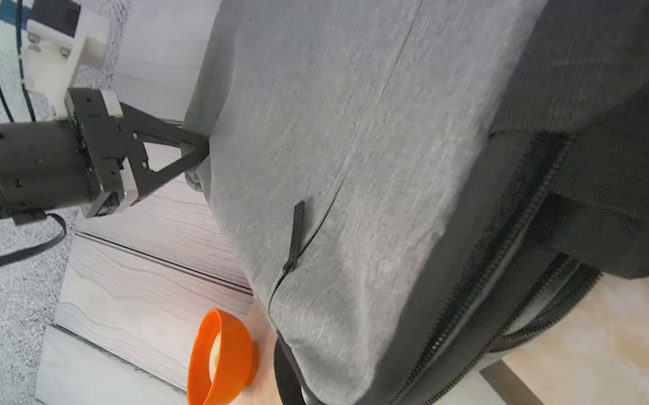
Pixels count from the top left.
Any idea how far point (134, 251) is from the orange bowl @ (221, 364)?
A) 13.9in
B) 3.0in
C) 6.5in
D) 1.4in
Answer:
C
Any idea how far point (65, 17) is from point (341, 389)?
A) 9.9in
B) 6.1in
C) 16.2in
Answer:
A
Any idea how far point (495, 76) is from point (77, 25)?
A) 9.5in
B) 2.7in
C) 5.1in
D) 1.5in
Answer:
A
Any idea how far point (323, 236) is from point (221, 163)?
A) 11.2in
B) 5.8in
Answer:
B
Can you tell how far point (341, 389) is from the camera?
A) 3.1in
B) 13.3in
C) 5.0in
D) 8.2in
Answer:
C
Report the depth value at point (77, 25).
A) 42.5in
B) 19.4in
C) 8.9in
Answer:
C
Tell which is farther away: the orange bowl @ (221, 364) or point (221, 163).
A) the orange bowl @ (221, 364)
B) point (221, 163)
Answer:
A
